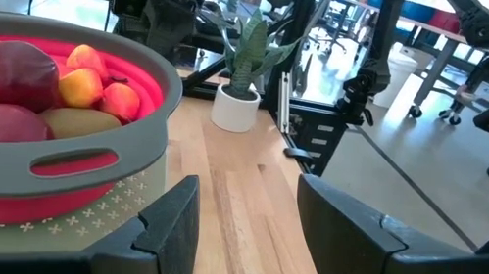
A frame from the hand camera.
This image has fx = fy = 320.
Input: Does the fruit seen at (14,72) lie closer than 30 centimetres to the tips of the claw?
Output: yes
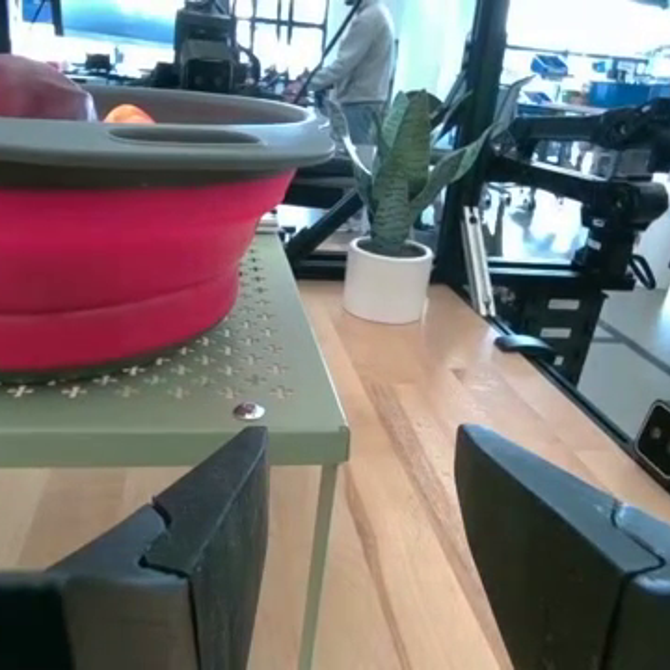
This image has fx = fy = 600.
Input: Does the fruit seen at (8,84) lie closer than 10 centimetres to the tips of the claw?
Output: no
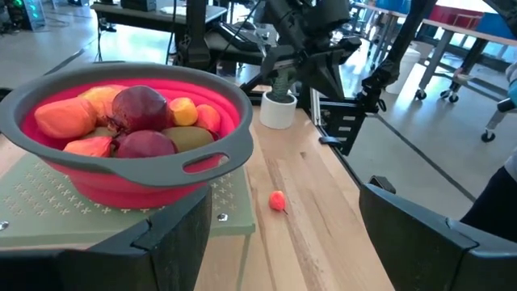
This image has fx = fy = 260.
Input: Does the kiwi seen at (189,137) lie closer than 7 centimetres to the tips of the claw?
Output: no
